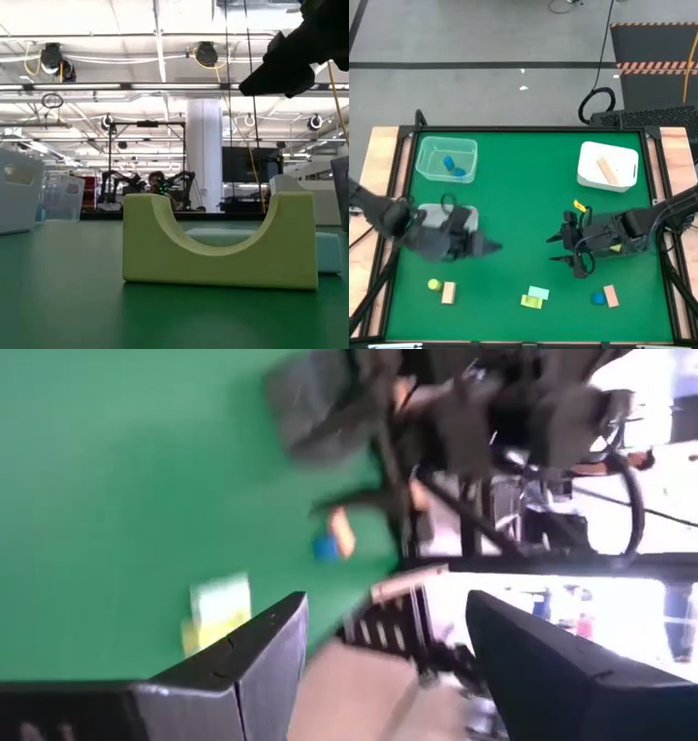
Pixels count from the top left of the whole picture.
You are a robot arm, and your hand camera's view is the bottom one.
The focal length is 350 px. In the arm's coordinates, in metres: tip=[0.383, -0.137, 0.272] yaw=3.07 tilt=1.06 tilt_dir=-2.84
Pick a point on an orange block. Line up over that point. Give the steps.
Orange block: pixel (343, 535)
Where the gripper would land: (40, 571)
Gap right in the picture: about 0.365 m
Gap up in the picture: about 0.030 m
Picture right, in the arm's axes = (cos(yaw), sin(yaw)) = (cos(3.07), sin(3.07)) = (-0.997, 0.072)
Picture up, in the arm's axes = (-sin(yaw), cos(yaw)) = (-0.072, -0.997)
Move = gap right * picture right + gap up * picture up = 0.365 * (-0.997, 0.072) + 0.030 * (-0.072, -0.997) = (-0.366, -0.004) m
Target = tip + move = (0.383, -0.137) + (-0.366, -0.004) = (0.017, -0.141) m
Length of the move = sqrt((-0.366)^2 + (-0.004)^2) = 0.366 m
Lined up already (within 0.02 m)? 0.366 >= 0.02, so no
